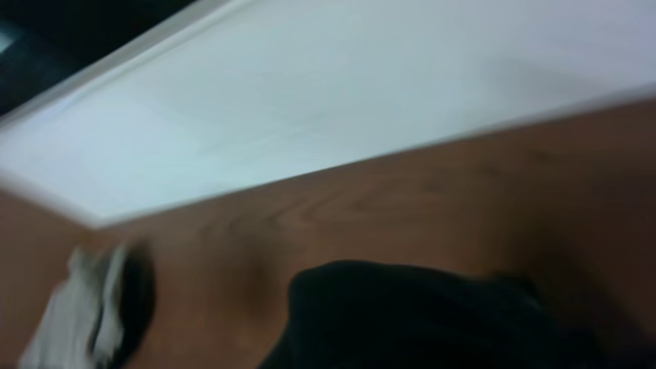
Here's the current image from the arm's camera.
Do you think point column 204, row 119 or point column 514, row 45 is closer to the camera?
Answer:
point column 514, row 45
Is point column 608, row 157 in excess of 98 centimetres from the lens? Write 1 for yes and 0 for no.
Answer:
0
If you stretched a string from point column 608, row 157 straight to point column 455, row 152, how long would it be?
Answer:
20.7 centimetres
Estimate the distance from the camera to point column 595, row 50.
Answer:
44.1 centimetres
what depth is point column 485, row 271 at
Answer:
45.4 centimetres
How far back from the lens is point column 114, row 353?
Answer:
62.8 centimetres
what depth is point column 455, row 152 at
Answer:
58.2 centimetres
how far is point column 514, row 45 from point column 595, row 50 in real life
Answer:
10.6 centimetres
